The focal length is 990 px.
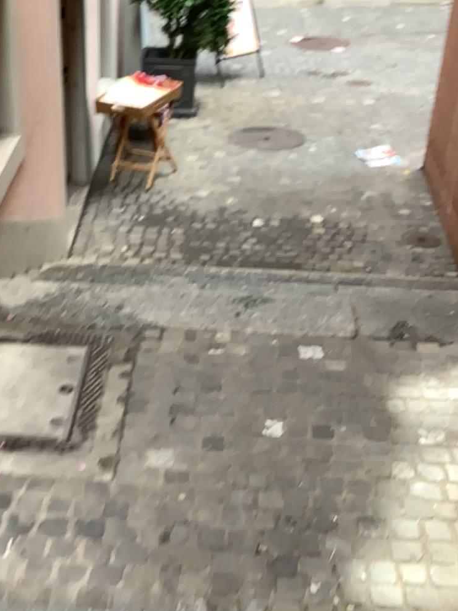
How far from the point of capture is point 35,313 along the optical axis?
449 centimetres

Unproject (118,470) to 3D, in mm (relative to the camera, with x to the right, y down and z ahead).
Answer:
(-395, 593, 3545)

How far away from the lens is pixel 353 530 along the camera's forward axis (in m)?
3.32

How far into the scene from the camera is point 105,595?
2963 mm

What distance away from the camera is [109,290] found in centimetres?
473

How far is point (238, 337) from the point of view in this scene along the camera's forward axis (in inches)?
173

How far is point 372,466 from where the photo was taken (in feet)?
11.9

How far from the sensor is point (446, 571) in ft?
10.4

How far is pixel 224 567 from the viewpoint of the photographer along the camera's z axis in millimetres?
3137

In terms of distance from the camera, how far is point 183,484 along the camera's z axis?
3.50 meters
